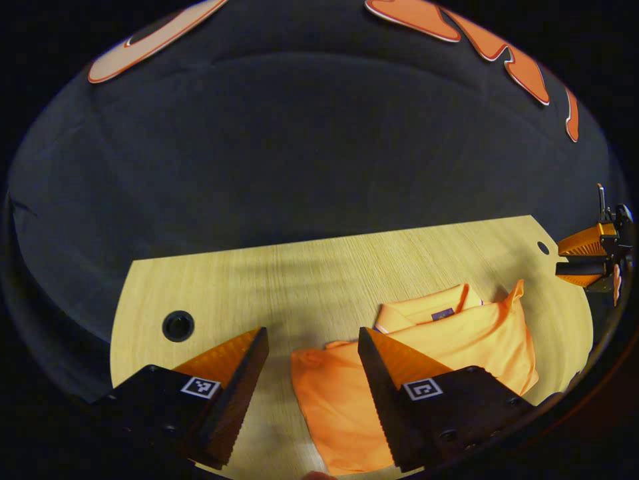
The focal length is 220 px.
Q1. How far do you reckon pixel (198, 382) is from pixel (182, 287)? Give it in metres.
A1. 0.271 metres

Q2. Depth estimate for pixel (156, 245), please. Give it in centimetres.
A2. 29.8 centimetres

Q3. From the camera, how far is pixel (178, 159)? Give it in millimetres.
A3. 207 millimetres

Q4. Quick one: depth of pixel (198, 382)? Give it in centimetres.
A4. 6.0 centimetres

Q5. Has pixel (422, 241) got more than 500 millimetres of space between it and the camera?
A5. nope

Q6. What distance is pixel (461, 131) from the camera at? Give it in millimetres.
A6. 218 millimetres

